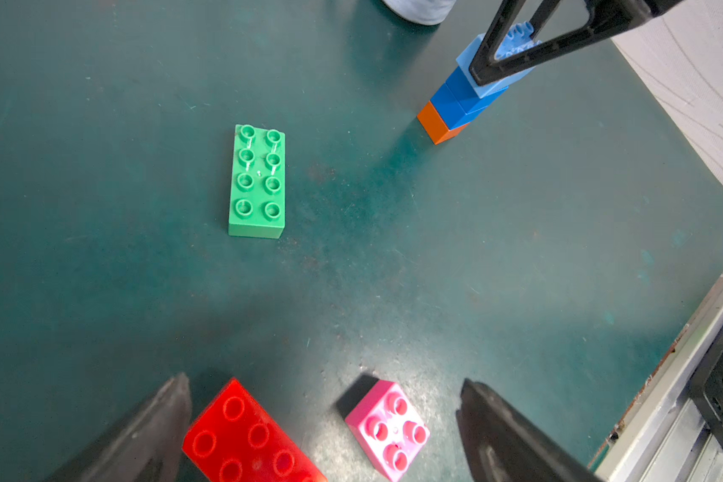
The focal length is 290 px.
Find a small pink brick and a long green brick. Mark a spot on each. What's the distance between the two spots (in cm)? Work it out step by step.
Small pink brick: at (389, 427), depth ~ 14.3 cm
Long green brick: at (257, 182), depth ~ 16.9 cm
Gap across the image ~ 14.0 cm
Depth gap = 16.9 - 14.3 = 2.6 cm
Straight-line distance = sqrt(gap across the image**2 + depth gap**2) = sqrt(14.0**2 + 2.6**2) = 14.2 cm
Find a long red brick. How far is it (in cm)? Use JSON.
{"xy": [252, 449], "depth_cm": 12.5}
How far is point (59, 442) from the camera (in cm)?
12.1
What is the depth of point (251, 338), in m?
0.157
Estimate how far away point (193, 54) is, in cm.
20.5
